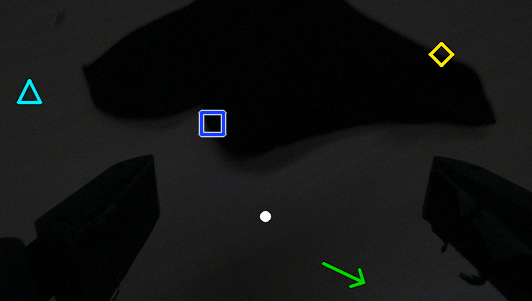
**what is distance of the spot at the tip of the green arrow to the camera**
5.2 inches

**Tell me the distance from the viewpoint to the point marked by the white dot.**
5.6 inches

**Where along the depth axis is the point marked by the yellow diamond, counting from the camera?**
7.9 inches

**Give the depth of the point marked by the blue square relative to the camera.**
6.3 inches

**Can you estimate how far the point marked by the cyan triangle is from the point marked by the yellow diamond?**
11.1 inches

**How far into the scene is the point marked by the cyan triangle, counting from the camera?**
6.6 inches

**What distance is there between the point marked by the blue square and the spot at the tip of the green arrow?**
4.6 inches

